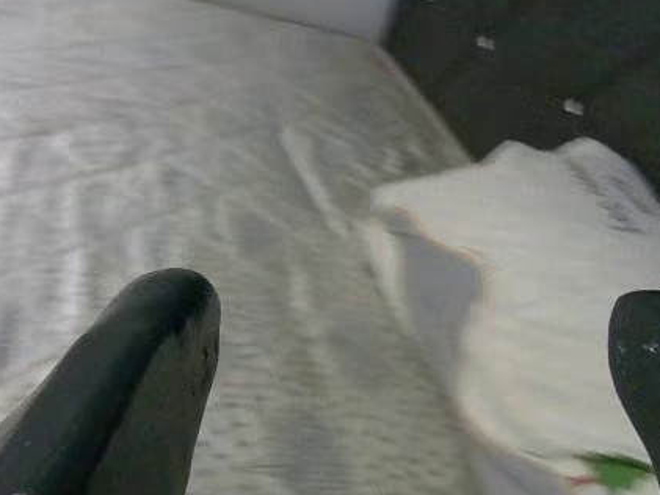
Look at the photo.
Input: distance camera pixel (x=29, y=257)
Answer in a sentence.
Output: Relative to the camera, pixel (x=29, y=257) sits at a depth of 551 millimetres.
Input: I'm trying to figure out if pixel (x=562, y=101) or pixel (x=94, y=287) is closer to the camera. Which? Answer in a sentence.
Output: Depth-wise, of pixel (x=562, y=101) and pixel (x=94, y=287), the nearer is pixel (x=94, y=287).
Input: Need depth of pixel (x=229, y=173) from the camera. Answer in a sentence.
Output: From the lens, pixel (x=229, y=173) is about 766 millimetres away.
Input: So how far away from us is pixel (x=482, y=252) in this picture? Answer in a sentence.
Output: Relative to the camera, pixel (x=482, y=252) sits at a depth of 542 millimetres.
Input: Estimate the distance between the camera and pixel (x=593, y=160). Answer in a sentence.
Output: The distance between the lens and pixel (x=593, y=160) is 669 millimetres.
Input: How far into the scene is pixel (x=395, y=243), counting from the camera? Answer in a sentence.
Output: The depth at pixel (x=395, y=243) is 642 millimetres.
